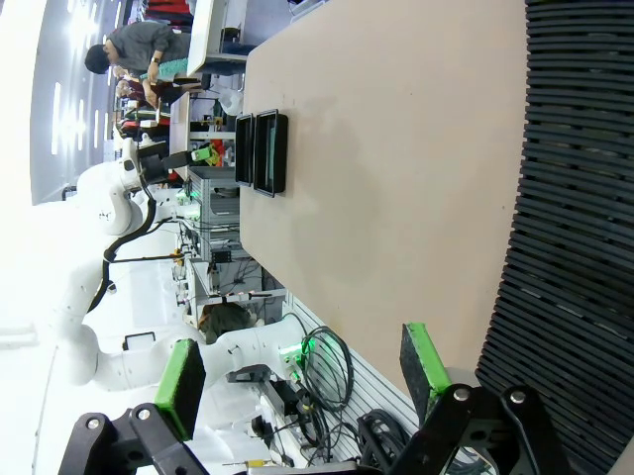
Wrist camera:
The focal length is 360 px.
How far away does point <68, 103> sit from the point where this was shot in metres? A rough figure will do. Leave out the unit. 4.4
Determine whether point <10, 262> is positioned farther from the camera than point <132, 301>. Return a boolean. true
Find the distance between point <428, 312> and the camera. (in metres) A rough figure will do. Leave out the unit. 0.4
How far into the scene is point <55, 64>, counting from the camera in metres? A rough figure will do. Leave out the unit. 3.5
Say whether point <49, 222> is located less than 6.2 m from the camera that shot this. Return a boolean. true
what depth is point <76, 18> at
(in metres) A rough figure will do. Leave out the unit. 3.9
